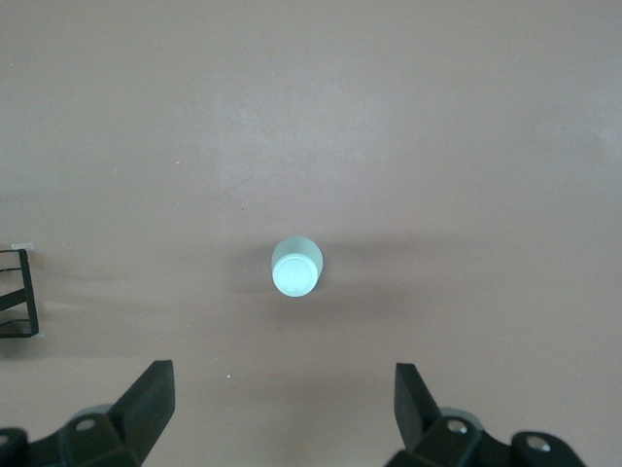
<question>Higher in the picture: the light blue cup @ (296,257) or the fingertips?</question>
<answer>The light blue cup @ (296,257).</answer>
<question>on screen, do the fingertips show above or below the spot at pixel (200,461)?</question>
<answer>Above.</answer>
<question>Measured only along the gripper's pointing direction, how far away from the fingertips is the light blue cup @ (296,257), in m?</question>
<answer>0.303 m.</answer>
